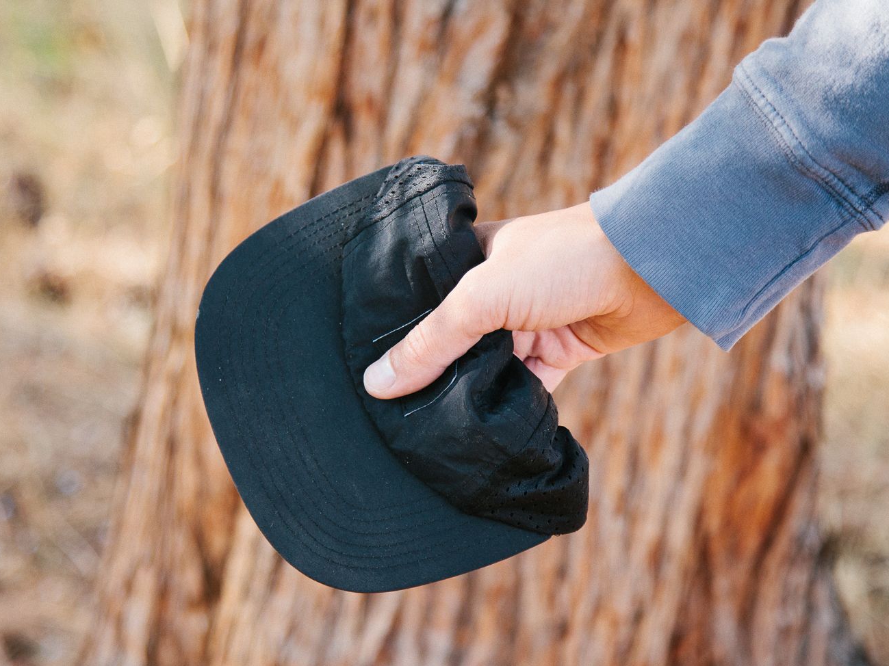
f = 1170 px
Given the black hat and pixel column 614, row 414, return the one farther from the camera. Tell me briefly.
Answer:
Pixel column 614, row 414, by depth.
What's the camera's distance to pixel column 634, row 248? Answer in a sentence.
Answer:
The depth is 498 mm.
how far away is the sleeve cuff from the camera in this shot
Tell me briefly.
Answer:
488 mm.
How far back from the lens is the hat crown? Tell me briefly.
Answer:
Looks like 522 mm.
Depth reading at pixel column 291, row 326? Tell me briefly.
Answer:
550 mm from the camera.
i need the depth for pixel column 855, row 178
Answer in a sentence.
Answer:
The camera is 472 mm from pixel column 855, row 178.
